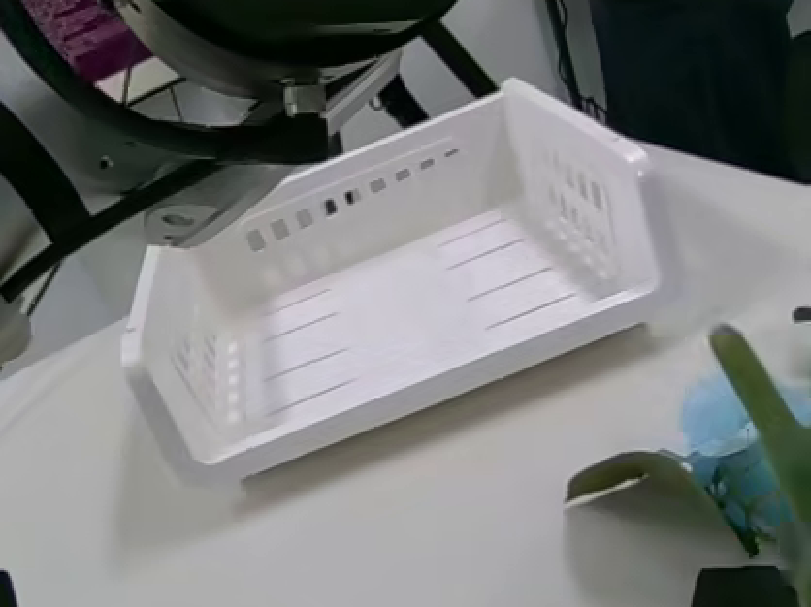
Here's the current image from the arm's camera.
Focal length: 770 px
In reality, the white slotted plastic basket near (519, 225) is 35.8 centimetres wide.
